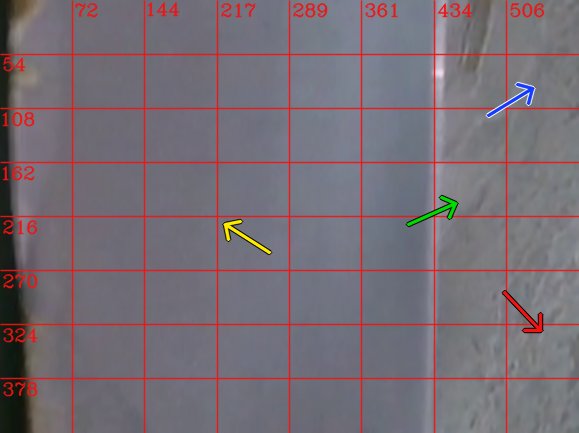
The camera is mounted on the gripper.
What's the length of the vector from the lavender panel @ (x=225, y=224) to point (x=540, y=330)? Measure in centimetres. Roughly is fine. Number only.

15

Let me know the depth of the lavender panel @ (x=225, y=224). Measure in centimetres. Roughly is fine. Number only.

6

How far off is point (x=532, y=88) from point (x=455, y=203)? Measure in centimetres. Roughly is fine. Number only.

3

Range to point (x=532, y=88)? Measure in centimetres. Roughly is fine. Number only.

19

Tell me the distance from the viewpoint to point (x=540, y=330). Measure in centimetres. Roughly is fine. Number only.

20

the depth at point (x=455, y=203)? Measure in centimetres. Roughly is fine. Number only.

19

